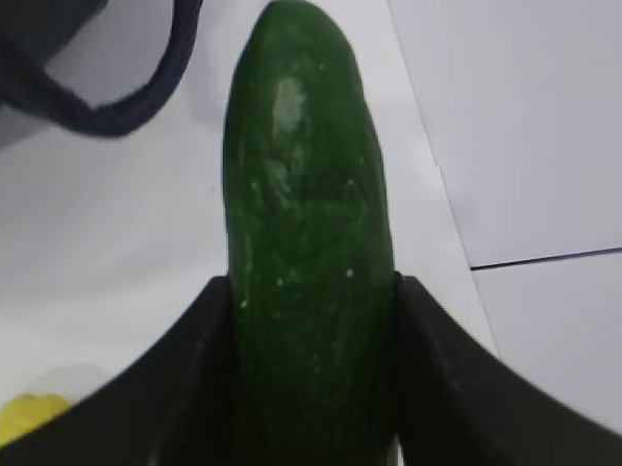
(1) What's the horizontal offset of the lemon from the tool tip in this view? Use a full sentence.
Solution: Centering the tool tip on the lemon calls for a sideways translation of 121 millimeters left.
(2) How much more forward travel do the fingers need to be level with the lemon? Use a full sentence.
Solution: For the fingertips to be even with the lemon, the arm must advance 66 millimeters.
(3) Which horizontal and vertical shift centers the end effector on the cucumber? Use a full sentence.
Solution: The horizontal and vertical correction to target the cucumber is 0 millimeters left and 28 millimeters up.
